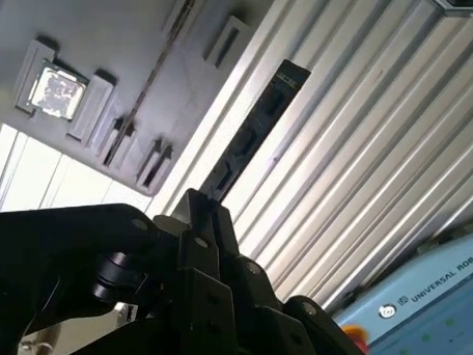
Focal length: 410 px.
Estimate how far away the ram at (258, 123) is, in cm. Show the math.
Physical size ~ 5.4 cm
Edges: (210, 196), (297, 66)
Size in the image = sqrt((297 - 210)**2 + (196 - 66)**2) = 156 px
Distance = focal length * physical size / size in the image = 410 * 5.4 / 156 = 14.2 cm
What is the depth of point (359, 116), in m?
0.336
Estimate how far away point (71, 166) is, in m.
0.355
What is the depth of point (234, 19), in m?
0.275
